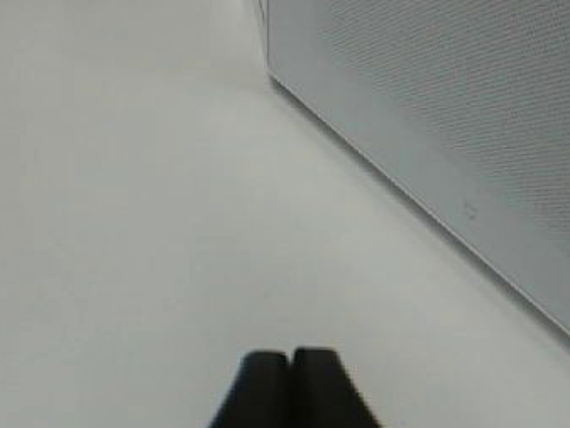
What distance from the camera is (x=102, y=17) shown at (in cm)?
58.0

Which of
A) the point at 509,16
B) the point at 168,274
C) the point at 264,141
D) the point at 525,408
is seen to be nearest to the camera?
the point at 509,16

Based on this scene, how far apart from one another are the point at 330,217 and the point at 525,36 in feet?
0.545

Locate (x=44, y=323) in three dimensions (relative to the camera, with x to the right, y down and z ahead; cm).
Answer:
(-12.0, 5.5, 42.2)

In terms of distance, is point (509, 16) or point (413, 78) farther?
point (413, 78)

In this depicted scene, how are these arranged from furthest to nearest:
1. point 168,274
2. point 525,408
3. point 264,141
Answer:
point 264,141
point 168,274
point 525,408

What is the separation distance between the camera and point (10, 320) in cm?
42.3

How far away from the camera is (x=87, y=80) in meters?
0.538

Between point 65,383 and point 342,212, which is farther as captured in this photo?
point 342,212

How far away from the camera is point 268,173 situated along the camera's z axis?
1.599ft

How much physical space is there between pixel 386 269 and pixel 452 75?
0.114 metres

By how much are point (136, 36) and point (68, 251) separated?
0.184 metres

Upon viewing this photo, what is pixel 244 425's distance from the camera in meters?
0.094

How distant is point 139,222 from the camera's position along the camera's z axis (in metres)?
0.463

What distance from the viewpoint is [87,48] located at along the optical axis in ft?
1.834

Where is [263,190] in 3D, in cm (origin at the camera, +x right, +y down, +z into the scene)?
(-1.3, -1.4, 47.9)

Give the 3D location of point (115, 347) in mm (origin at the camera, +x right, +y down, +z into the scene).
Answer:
(-83, 66, 413)

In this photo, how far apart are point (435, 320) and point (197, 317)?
0.396ft

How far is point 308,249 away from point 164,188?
93mm

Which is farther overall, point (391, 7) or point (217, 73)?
point (217, 73)

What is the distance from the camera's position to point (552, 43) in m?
0.326

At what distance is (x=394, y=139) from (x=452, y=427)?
0.154 m

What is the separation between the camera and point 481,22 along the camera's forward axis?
0.352 meters
